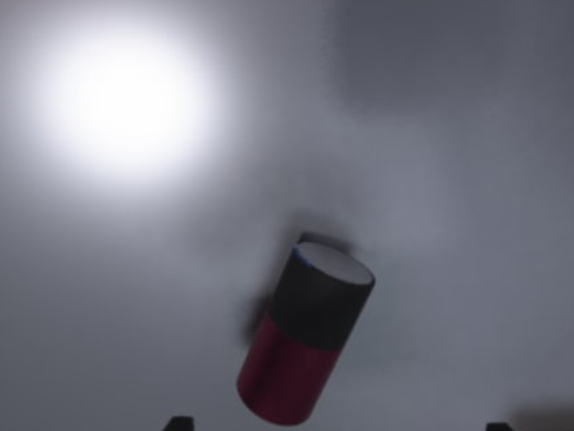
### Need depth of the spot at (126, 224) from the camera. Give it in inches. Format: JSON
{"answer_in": 6.2}

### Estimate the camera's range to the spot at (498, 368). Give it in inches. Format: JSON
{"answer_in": 7.6}

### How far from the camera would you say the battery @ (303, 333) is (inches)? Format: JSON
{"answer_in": 5.5}

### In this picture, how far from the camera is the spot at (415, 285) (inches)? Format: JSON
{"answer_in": 6.9}

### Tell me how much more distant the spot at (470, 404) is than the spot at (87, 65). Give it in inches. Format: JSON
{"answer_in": 2.3}

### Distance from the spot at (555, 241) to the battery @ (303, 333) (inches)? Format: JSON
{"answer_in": 4.8}

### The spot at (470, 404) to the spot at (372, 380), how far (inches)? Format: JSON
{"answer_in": 2.1}

